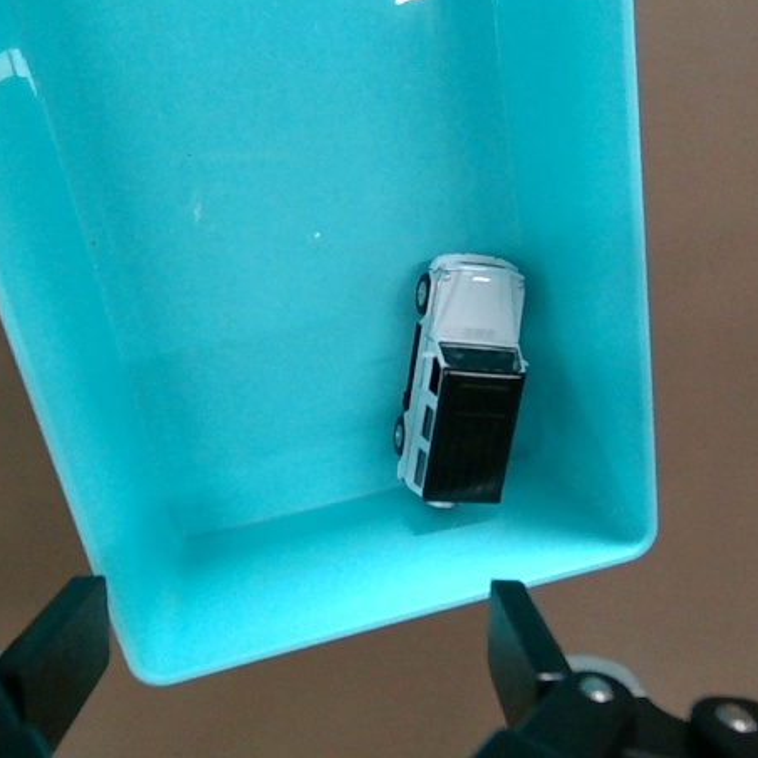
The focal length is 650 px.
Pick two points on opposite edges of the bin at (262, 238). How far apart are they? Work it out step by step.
Real size ~ 24.3 cm
Edges: (1, 320), (646, 289)
Size in pixels = sqrt((646 - 1)**2 + (320 - 289)**2) = 646 px
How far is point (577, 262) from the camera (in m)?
0.294
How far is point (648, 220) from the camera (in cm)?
35.6
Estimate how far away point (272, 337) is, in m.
0.343
